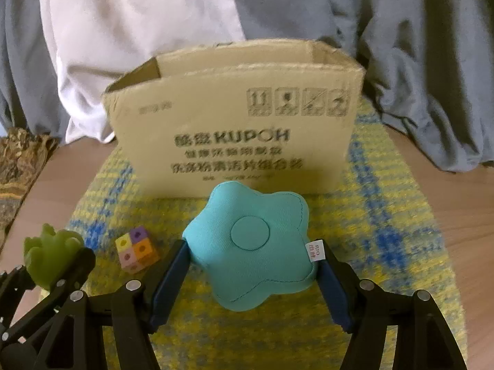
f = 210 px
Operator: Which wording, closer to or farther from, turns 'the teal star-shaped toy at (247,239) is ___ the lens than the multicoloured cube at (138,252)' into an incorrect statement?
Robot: Farther from.
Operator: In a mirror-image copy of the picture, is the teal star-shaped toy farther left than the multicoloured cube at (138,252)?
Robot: Yes.
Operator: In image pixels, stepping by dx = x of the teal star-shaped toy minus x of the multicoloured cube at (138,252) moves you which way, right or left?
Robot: Right.
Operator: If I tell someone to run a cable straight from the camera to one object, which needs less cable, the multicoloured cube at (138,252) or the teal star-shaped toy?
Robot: The teal star-shaped toy.
